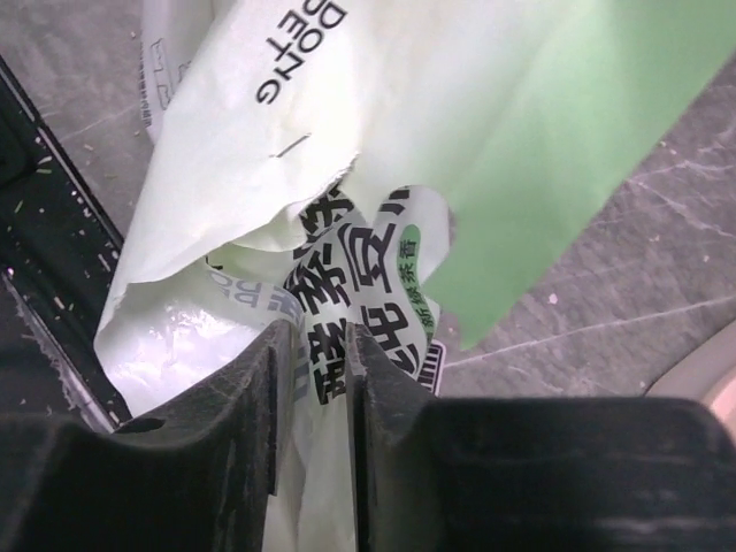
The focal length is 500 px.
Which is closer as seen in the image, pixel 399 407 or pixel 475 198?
pixel 399 407

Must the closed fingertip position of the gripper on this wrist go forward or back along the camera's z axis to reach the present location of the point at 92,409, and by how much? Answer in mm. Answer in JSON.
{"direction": "forward", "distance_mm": 145}

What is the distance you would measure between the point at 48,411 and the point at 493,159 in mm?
303

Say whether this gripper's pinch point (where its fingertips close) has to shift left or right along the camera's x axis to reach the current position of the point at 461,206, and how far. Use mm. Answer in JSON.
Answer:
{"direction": "right", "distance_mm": 35}

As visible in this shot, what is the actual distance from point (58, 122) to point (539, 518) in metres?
0.345

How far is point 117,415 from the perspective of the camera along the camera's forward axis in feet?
0.974

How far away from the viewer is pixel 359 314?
0.166m

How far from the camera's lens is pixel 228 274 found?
0.471 ft

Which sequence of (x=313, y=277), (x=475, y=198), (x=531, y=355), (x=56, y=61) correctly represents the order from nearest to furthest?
(x=475, y=198) < (x=313, y=277) < (x=56, y=61) < (x=531, y=355)

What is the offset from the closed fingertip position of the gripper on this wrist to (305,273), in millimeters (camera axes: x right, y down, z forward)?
(-5, -19, 6)

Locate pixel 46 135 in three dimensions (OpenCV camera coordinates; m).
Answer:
(-0.194, -0.085, 0.287)

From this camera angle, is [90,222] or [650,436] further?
[90,222]

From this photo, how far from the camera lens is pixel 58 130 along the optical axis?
0.290 metres

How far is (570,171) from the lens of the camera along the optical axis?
0.320 ft

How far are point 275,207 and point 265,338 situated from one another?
35mm

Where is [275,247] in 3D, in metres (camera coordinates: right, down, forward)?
(-0.024, -0.007, 0.130)

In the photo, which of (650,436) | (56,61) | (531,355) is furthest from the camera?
(531,355)

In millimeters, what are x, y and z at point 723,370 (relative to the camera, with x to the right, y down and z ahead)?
(221, 59, 321)

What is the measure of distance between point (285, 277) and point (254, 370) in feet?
0.172

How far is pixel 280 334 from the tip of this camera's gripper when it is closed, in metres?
0.015

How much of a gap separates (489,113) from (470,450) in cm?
8.7

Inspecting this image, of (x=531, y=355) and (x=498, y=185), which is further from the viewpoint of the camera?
(x=531, y=355)

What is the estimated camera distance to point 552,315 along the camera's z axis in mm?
365

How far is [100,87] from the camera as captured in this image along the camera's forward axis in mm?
295

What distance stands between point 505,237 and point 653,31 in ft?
0.144

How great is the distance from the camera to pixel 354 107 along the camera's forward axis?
0.122m

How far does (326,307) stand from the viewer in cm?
15.7
